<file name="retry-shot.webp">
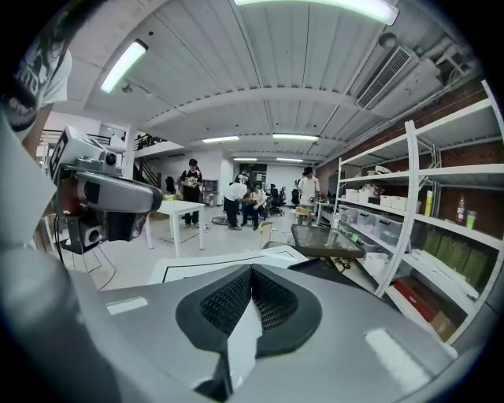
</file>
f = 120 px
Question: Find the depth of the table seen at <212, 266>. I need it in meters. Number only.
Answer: 0.40

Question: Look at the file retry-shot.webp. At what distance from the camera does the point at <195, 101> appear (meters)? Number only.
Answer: 1.96

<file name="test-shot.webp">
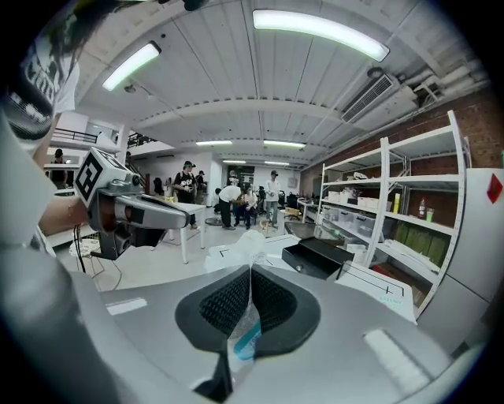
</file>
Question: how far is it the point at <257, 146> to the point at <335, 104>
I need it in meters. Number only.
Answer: 3.36

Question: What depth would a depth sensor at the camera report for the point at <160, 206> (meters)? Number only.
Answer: 0.14

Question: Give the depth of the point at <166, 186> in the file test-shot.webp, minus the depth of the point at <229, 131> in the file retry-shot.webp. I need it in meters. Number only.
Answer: 1.59

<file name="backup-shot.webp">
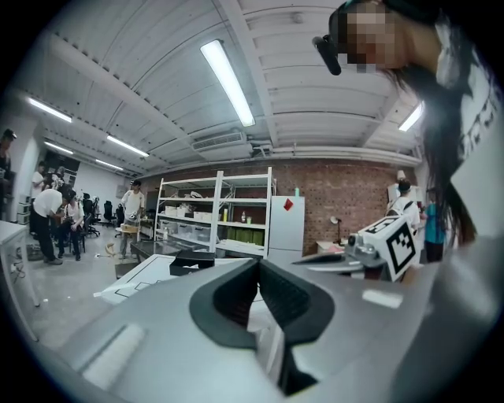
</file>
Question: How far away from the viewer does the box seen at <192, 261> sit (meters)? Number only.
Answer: 0.65

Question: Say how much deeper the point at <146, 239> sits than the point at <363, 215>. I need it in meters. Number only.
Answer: 1.23

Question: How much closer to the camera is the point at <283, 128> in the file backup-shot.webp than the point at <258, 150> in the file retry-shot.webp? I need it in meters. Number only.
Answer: 3.08

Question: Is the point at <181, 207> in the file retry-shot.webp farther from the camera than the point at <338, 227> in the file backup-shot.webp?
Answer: no

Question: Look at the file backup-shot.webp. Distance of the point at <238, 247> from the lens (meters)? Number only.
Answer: 1.96

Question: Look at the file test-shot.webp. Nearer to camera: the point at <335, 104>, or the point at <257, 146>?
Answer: point at <335, 104>

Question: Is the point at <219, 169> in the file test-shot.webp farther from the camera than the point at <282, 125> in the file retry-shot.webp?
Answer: yes

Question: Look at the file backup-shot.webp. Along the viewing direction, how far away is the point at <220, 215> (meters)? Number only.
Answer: 2.50

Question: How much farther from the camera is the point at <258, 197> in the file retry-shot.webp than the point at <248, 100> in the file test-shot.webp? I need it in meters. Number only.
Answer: 1.30

